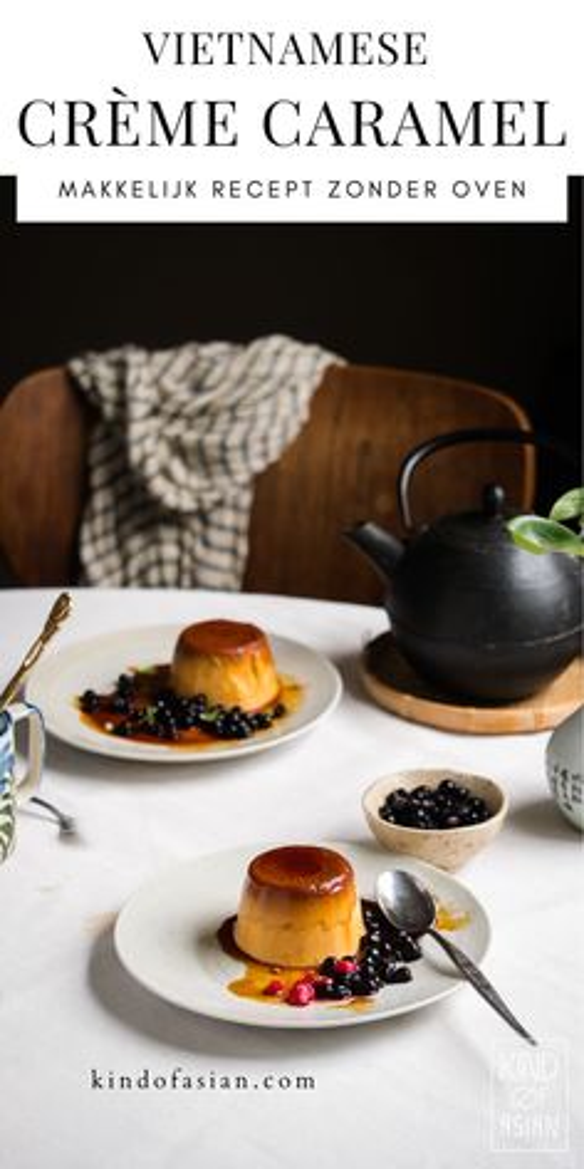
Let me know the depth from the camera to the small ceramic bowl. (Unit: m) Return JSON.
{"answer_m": 1.43}
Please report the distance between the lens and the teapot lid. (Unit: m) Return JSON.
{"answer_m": 1.70}
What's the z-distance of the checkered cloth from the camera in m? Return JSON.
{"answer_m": 2.42}
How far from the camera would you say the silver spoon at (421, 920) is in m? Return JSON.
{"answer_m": 1.35}
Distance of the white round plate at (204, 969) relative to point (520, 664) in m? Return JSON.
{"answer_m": 0.43}
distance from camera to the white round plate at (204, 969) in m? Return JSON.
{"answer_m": 1.33}
